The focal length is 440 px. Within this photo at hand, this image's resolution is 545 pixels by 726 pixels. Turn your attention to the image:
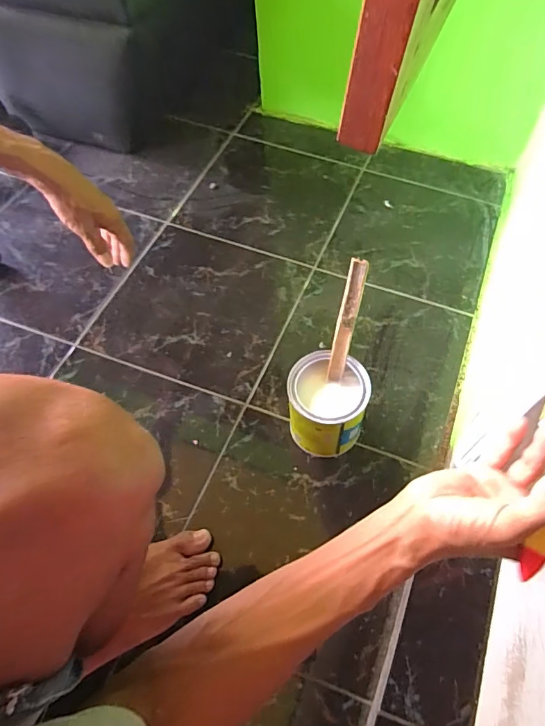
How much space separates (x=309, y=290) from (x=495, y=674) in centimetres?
62.2

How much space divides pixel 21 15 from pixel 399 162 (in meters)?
0.72

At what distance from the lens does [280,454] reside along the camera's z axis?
2.091 ft

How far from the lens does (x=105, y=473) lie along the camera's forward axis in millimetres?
203

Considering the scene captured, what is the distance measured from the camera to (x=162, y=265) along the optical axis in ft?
2.77

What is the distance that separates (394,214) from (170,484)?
0.66 m

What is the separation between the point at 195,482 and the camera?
24.72 inches

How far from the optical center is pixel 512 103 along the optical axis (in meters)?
0.85

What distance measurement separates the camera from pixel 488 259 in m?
0.81

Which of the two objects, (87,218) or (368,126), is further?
(87,218)

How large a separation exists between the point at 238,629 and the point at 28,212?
89.6cm

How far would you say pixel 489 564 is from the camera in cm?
51.5

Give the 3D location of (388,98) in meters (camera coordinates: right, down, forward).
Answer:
(0.072, -0.158, 0.271)

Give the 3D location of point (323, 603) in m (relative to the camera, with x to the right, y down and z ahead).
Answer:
(0.038, 0.171, 0.299)

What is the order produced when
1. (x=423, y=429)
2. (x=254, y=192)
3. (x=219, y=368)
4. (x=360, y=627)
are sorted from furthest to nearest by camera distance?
1. (x=254, y=192)
2. (x=219, y=368)
3. (x=423, y=429)
4. (x=360, y=627)

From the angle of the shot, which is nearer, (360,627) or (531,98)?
(360,627)

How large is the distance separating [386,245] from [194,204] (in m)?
0.39

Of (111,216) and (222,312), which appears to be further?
(222,312)

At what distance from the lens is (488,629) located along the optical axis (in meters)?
0.48

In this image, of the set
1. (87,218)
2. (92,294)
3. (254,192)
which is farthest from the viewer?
(254,192)

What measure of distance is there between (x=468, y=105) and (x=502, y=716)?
1032 mm

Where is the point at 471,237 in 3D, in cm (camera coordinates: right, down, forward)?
(39.3, -24.2, 83.5)

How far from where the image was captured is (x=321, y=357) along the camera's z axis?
0.58 m
